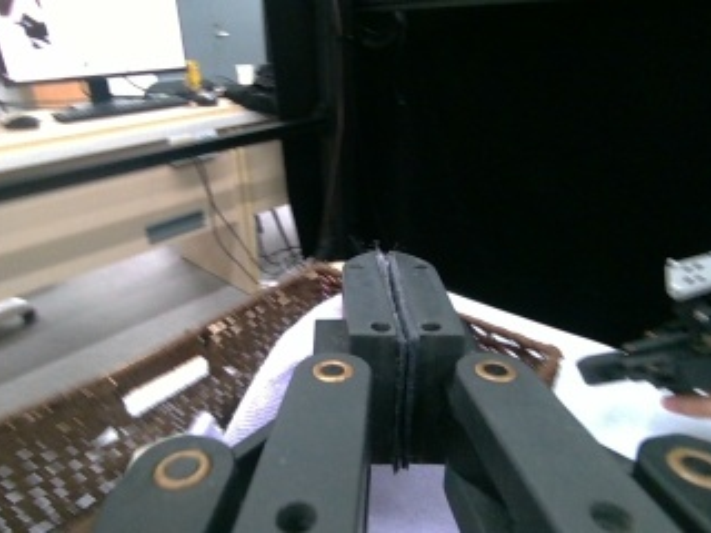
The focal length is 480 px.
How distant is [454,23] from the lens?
4.577ft

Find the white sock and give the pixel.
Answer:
(278, 389)

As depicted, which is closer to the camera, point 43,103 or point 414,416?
point 414,416

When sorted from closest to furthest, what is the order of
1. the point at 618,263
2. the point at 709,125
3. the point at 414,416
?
the point at 414,416 → the point at 709,125 → the point at 618,263

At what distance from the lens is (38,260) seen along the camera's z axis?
137.0cm

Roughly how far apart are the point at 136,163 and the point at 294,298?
938 millimetres

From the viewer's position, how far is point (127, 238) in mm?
1552

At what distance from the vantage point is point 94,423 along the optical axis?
367mm

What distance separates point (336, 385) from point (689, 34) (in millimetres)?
1275

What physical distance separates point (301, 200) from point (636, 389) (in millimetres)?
1457

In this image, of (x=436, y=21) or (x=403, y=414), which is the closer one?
(x=403, y=414)

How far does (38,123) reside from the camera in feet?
4.646

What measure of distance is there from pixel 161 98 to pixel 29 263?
74.1 cm

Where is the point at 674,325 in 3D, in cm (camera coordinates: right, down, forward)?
(27.2, 5.0, 42.3)

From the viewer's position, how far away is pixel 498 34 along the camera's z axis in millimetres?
1308

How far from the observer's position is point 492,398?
6.7 cm

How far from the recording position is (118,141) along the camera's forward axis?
51.87 inches

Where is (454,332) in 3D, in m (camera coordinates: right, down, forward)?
(0.016, 0.011, 0.081)
